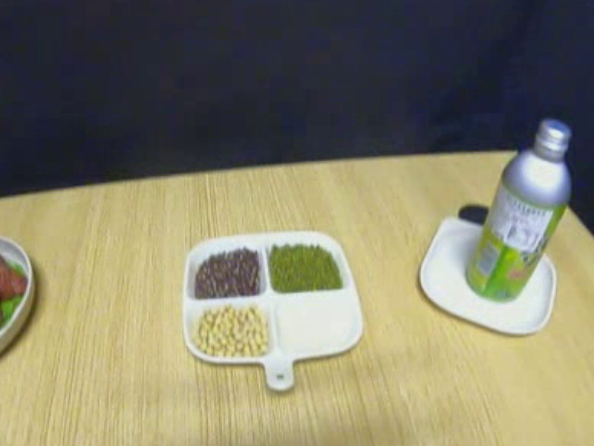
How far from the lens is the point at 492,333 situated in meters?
0.429

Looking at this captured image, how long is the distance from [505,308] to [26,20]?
0.682 m

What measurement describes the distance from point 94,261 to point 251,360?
24.1cm

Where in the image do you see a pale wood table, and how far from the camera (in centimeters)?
(484, 432), 34.5 centimeters

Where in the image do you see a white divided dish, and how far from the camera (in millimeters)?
(319, 322), 426 millimeters

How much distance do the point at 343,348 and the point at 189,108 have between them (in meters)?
0.449

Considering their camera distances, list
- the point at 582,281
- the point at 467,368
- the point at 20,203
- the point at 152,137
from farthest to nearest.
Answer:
the point at 152,137 → the point at 20,203 → the point at 582,281 → the point at 467,368

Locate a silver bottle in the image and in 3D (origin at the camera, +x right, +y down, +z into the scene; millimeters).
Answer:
(522,218), at (193, -8, 397)

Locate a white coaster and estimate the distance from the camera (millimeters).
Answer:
(453, 287), 468 millimeters

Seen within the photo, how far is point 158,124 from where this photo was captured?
27.15 inches

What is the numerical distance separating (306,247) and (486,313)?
0.632 feet

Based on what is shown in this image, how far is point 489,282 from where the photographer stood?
1.456 feet

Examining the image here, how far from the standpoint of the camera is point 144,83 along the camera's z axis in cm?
63.9

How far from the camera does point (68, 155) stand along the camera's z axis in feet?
2.331

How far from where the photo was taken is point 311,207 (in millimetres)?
590

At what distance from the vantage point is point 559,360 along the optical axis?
39.9 centimetres

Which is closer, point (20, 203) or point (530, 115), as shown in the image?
point (20, 203)

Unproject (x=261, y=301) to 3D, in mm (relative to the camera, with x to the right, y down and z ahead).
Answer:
(-32, 80, 445)

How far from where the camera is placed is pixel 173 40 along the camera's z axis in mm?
596

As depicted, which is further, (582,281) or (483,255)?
(582,281)

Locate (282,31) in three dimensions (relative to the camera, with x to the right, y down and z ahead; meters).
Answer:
(-0.011, -0.281, 0.601)
